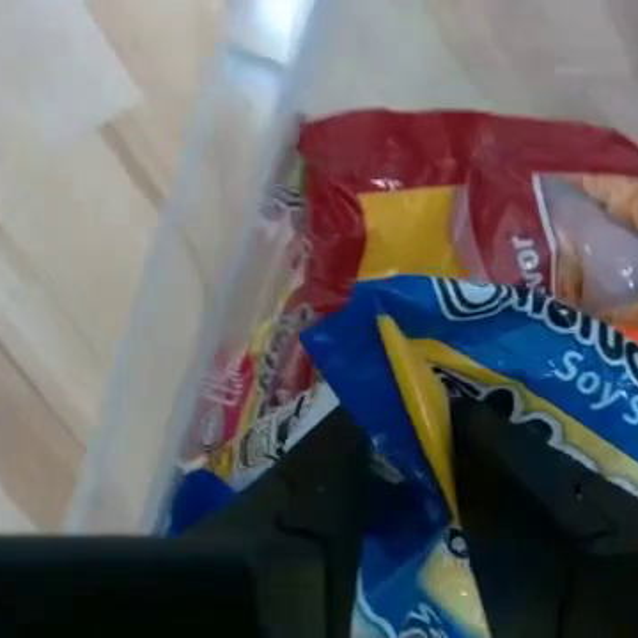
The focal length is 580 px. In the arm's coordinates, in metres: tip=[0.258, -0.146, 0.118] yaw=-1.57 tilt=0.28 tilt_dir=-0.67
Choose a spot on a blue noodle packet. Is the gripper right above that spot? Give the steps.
Blue noodle packet: pixel (622, 417)
Where the gripper would land: (411, 420)
Error right in the image ~ 0.037 m
Error up in the image ~ 0.002 m
Image right, in the arm's axes = (cos(yaw), sin(yaw)) = (cos(-1.57), sin(-1.57)) = (0.001, -1.000)
Image up, in the arm's axes = (-sin(yaw), cos(yaw)) = (1.000, 0.001)
Move = error right * image right + error up * image up = 0.037 * (0.001, -1.000) + 0.002 * (1.000, 0.001) = (0.002, -0.037) m
Target = tip + move = (0.258, -0.146) + (0.002, -0.037) = (0.260, -0.183) m
Length of the move = sqrt(0.002**2 + (-0.037)**2) = 0.037 m
Lined up (within 0.02 m)? 0.037 >= 0.02, so no
